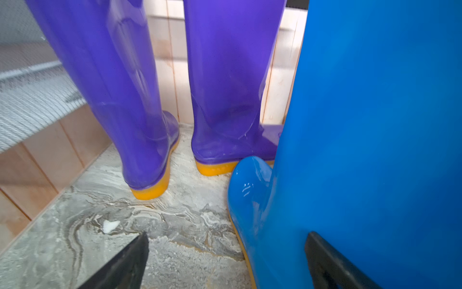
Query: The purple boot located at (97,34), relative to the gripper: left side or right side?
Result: left
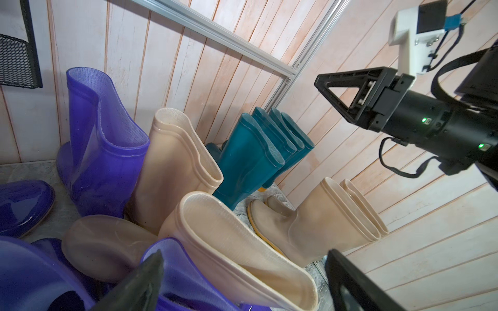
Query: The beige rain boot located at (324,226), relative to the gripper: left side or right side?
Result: right
